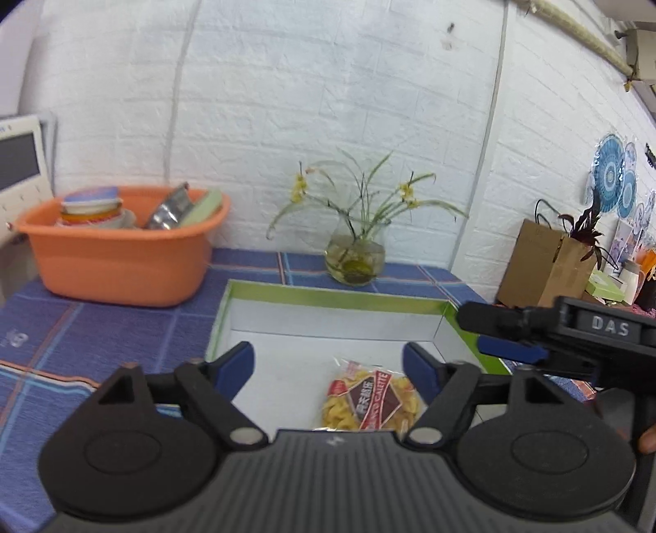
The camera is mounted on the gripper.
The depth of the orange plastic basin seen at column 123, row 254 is 0.279 m.
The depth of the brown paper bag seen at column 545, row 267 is 0.636 m.
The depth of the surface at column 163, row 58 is 0.379 m.
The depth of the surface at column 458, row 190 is 0.633 m.
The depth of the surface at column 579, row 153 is 0.664 m.
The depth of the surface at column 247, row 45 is 0.413 m.
